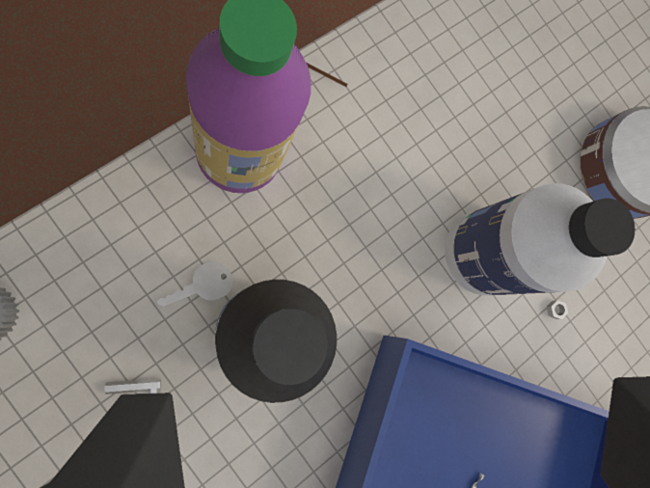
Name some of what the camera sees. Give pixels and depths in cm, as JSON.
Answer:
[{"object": "nut", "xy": [561, 310], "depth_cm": 40.4}, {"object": "can", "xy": [634, 161], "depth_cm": 39.5}, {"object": "hex key", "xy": [326, 74], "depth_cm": 38.8}, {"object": "bottle", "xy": [276, 340], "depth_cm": 21.2}]

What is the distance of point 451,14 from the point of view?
0.419 metres

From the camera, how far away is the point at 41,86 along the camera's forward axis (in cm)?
124.4

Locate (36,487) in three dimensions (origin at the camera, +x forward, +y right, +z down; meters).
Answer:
(0.321, -0.174, 0.146)

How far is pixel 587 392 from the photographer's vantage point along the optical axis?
1.322 feet

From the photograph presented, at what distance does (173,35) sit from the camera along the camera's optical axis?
4.337ft

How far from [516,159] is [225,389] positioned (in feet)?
0.915

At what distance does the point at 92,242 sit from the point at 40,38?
116.0 centimetres

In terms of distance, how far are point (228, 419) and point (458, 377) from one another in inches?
6.45

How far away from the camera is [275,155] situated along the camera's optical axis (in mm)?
294

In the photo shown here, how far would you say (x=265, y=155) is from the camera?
28.3cm

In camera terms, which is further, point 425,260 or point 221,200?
point 425,260

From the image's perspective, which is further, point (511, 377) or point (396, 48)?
point (396, 48)

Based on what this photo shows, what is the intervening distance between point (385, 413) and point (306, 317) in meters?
0.134

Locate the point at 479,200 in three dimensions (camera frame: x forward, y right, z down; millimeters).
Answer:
(404, 119, -34)

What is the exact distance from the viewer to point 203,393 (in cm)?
34.7

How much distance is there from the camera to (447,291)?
39.0 centimetres
